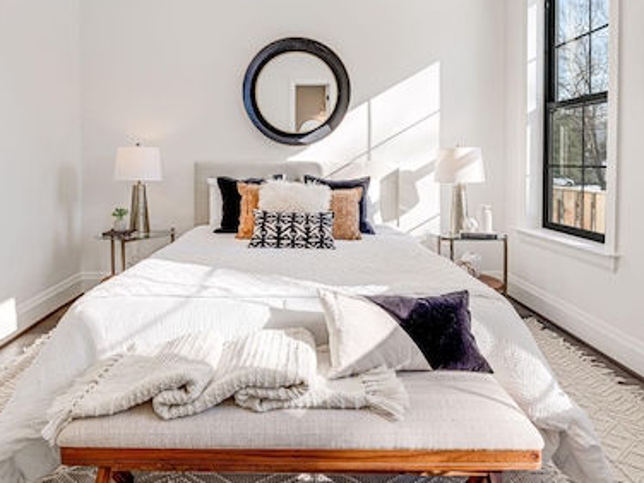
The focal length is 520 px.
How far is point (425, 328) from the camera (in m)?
1.67
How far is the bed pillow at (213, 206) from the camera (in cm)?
386.3
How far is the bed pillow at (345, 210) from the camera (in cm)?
335.4
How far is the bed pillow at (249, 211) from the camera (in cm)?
348.0
